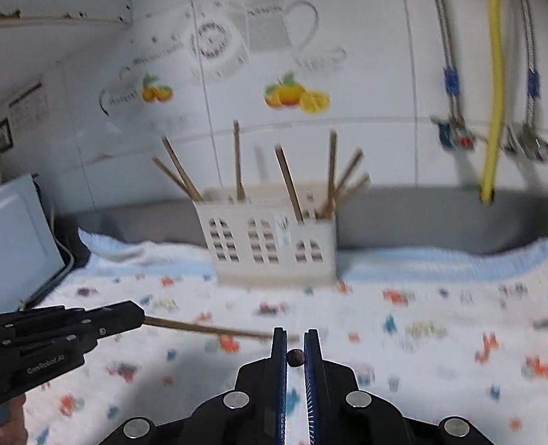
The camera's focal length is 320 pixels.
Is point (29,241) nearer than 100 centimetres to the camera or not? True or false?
true

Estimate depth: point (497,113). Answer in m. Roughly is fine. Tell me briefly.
Along the camera's viewing axis, point (497,113) is 0.38 metres out.

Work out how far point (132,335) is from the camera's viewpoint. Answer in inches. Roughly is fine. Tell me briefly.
From where the picture was taken, point (132,335) is about 16 inches away.

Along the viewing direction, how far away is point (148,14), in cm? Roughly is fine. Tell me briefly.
Point (148,14) lies at roughly 45 centimetres from the camera.

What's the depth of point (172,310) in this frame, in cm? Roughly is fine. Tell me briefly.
From the viewpoint of this photo, point (172,310) is 46 centimetres away.

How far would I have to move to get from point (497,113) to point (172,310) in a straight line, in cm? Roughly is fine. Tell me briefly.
Measured in 3D, the distance from point (497,113) to point (172,310) is 58 centimetres.

